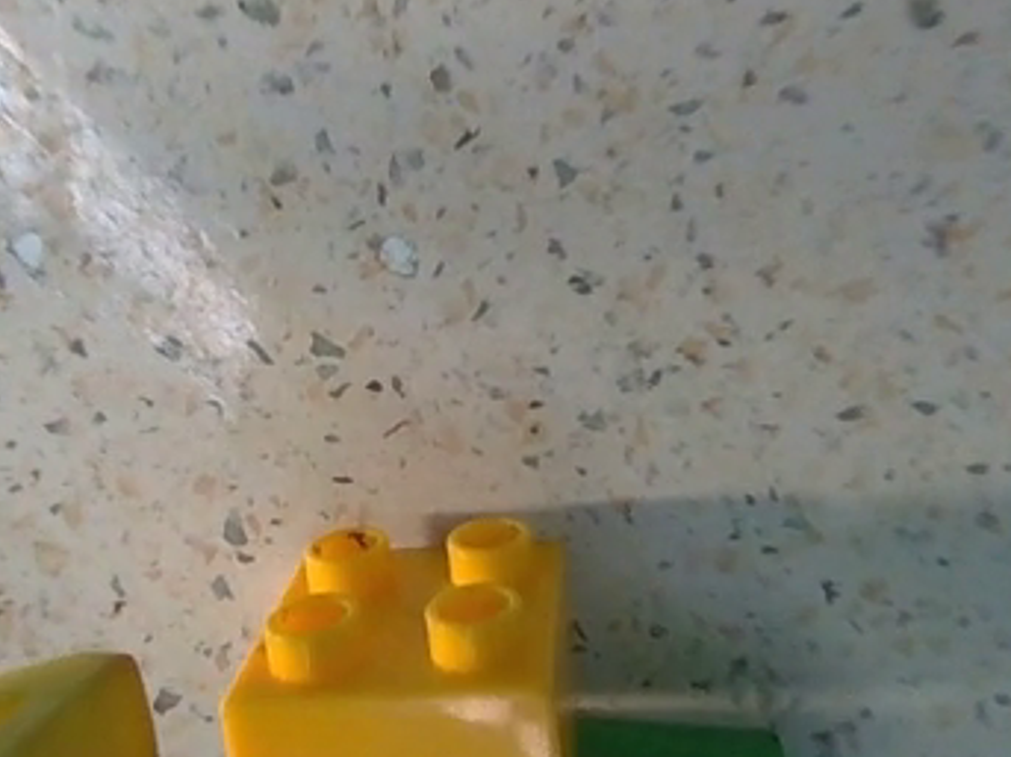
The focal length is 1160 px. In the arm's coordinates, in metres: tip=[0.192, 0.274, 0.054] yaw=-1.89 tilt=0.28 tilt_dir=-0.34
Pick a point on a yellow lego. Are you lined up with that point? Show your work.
Yellow lego: at (390, 705)
Spot straight below the gripper: (595, 514)
Gap right in the picture ~ -0.019 m
Gap up in the picture ~ -0.005 m
Picture right, in the arm's axes = (cos(yaw), sin(yaw)) = (cos(-1.89), sin(-1.89)) = (-0.314, -0.949)
Picture up, in the arm's axes = (-sin(yaw), cos(yaw)) = (0.949, -0.314)
Move = gap right * picture right + gap up * picture up = -0.019 * (-0.314, -0.949) + (-0.005) * (0.949, -0.314) = (0.001, 0.020) m
Target = tip + move = (0.192, 0.274) + (0.001, 0.020) = (0.193, 0.294) m
Length of the move = sqrt(0.001**2 + 0.020**2) = 0.02002 m
Lined up (within 0.02 m)? 0.02002 >= 0.02, so no
